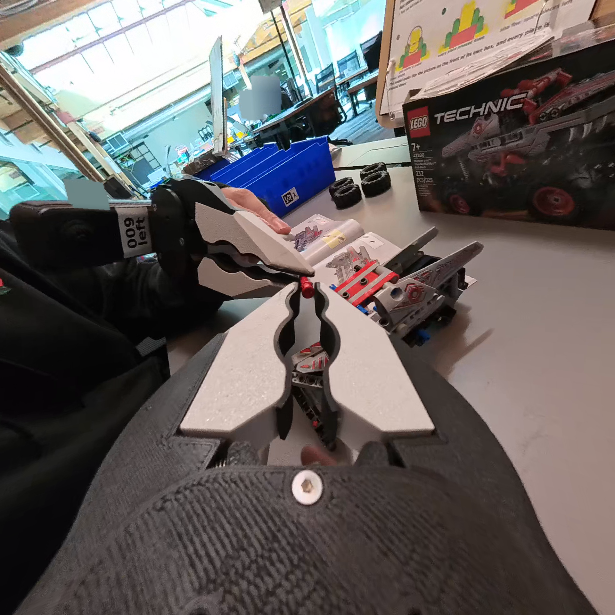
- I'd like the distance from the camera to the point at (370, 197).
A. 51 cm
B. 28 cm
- A
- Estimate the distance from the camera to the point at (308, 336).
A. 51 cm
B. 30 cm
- B
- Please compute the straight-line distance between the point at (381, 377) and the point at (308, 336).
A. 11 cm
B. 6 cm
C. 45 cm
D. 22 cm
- D
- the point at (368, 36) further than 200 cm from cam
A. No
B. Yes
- B
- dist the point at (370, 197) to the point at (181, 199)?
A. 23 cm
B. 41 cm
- B
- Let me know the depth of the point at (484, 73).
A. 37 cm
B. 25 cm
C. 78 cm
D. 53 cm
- B
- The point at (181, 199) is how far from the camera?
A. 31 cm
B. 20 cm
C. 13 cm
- B
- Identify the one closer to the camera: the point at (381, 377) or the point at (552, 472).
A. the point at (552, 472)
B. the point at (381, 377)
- B
